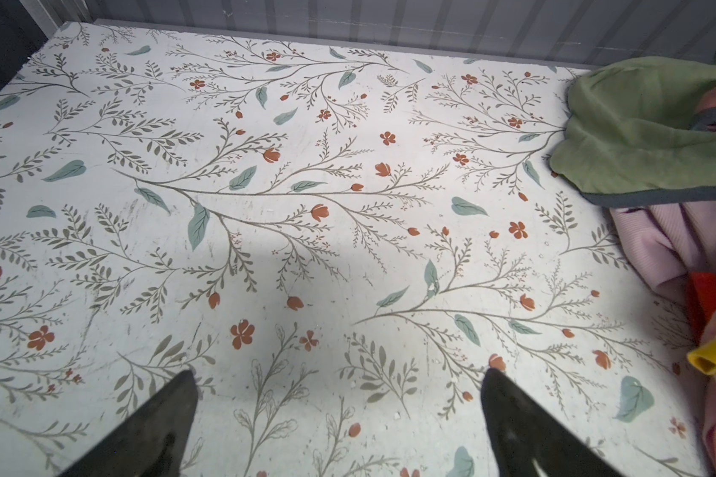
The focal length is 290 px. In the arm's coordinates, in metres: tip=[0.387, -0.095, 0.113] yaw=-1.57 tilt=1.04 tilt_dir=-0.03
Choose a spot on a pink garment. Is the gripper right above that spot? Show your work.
Pink garment: pixel (675, 239)
Going straight down, the gripper lands at: (326, 402)
Error right in the picture ≈ 0.267 m
Error up in the picture ≈ 0.099 m
Picture right, in the arm's axes = (cos(yaw), sin(yaw)) = (cos(-1.57), sin(-1.57)) = (0.001, -1.000)
Picture up, in the arm's axes = (-sin(yaw), cos(yaw)) = (1.000, 0.001)
Move = error right × picture right + error up × picture up = 0.267 × (0.001, -1.000) + 0.099 × (1.000, 0.001) = (0.099, -0.267) m
Goal = tip + move = (0.387, -0.095) + (0.099, -0.267) = (0.486, -0.362) m
Distance to move = √(0.099² + (-0.267)²) = 0.285 m
Lined up (within 0.02 m)? 0.285 ≥ 0.02, so no
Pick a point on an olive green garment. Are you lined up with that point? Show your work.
Olive green garment: pixel (630, 147)
Going straight down, the gripper lands at: (326, 402)
Error right in the picture ≈ 0.268 m
Error up in the picture ≈ 0.182 m
Picture right, in the arm's axes = (cos(yaw), sin(yaw)) = (cos(-1.57), sin(-1.57)) = (0.001, -1.000)
Picture up, in the arm's axes = (-sin(yaw), cos(yaw)) = (1.000, 0.001)
Move = error right × picture right + error up × picture up = 0.268 × (0.001, -1.000) + 0.182 × (1.000, 0.001) = (0.182, -0.268) m
Goal = tip + move = (0.387, -0.095) + (0.182, -0.268) = (0.569, -0.363) m
Distance to move = √(0.182² + (-0.268)²) = 0.324 m
Lined up (within 0.02 m)? 0.324 ≥ 0.02, so no
